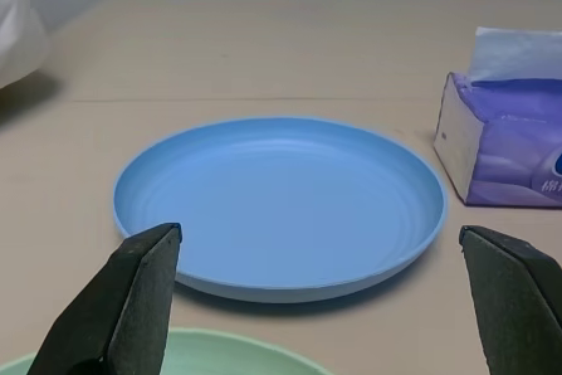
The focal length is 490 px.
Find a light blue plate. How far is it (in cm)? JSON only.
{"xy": [294, 208], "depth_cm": 29.8}
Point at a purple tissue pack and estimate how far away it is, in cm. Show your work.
Pixel: (548, 125)
Edges: (555, 33), (555, 207)
Span in the image = 207 - 33 = 174 px
Actual span ≈ 10.2 cm
Distance = focal length * actual span / span in the image = 490 * 10.2 / 174 = 28.7 cm
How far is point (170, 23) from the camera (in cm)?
79.0
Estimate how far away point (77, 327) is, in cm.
8.0
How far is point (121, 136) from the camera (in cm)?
40.4
